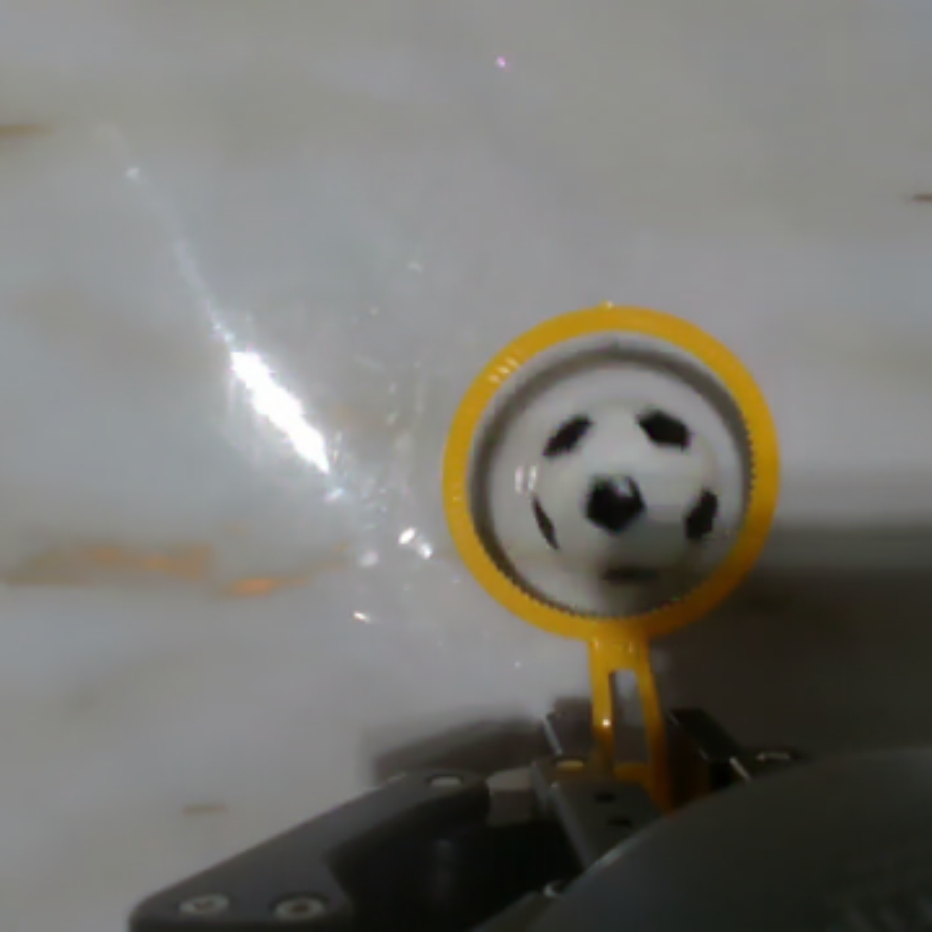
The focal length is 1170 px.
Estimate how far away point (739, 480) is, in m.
0.24
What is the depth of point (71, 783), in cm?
24.2
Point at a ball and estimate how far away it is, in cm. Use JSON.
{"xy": [622, 495], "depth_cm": 23.9}
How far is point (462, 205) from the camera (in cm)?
24.2
